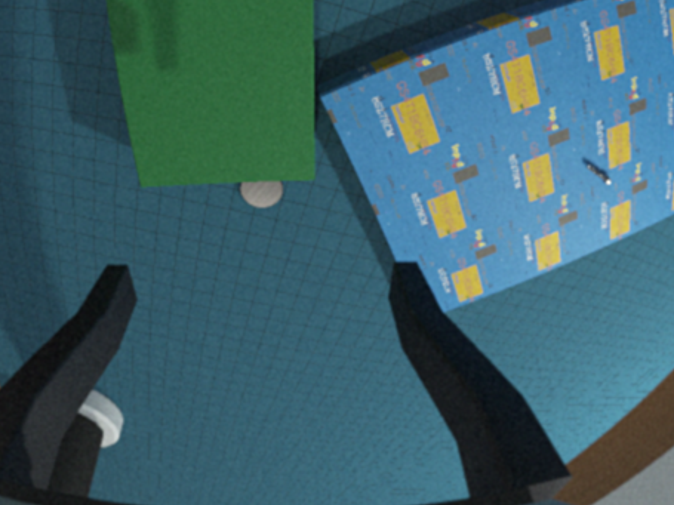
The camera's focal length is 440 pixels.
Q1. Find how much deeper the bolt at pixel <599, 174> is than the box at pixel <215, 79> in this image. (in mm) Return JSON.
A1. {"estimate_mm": 54}

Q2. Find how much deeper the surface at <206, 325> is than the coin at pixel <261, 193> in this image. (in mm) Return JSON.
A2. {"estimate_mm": 60}

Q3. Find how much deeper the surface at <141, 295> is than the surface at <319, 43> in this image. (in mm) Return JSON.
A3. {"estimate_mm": 82}

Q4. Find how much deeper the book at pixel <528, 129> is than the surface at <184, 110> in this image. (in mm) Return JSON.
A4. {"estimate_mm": 34}

